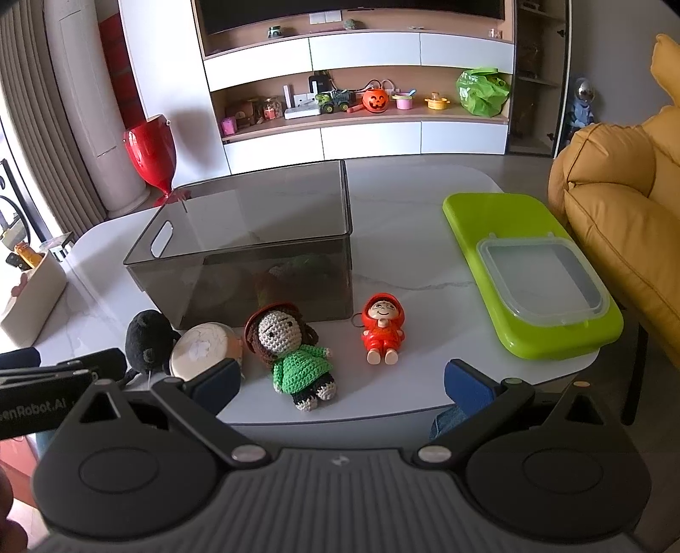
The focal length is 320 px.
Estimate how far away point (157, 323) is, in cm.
33.5
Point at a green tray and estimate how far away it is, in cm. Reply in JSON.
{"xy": [485, 223], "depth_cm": 51.3}
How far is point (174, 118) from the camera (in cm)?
152.7
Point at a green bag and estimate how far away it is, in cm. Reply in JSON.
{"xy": [483, 91], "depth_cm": 150.8}
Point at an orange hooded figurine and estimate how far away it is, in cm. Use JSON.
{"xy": [383, 315], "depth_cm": 36.1}
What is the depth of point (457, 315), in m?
0.416
